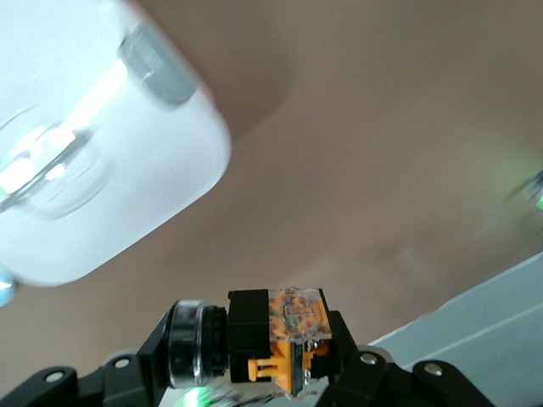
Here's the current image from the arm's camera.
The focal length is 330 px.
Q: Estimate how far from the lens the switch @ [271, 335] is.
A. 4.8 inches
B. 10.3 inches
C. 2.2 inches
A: A.
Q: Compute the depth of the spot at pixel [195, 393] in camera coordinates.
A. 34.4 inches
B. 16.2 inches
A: A.
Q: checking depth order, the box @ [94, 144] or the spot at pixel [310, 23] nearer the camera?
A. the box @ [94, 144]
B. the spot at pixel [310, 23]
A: A.
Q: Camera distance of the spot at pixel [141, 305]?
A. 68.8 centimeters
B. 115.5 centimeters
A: A.
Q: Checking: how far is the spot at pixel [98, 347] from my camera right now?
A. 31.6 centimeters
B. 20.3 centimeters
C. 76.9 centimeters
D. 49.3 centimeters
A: C.
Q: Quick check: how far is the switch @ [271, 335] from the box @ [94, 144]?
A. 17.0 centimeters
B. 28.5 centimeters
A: B.
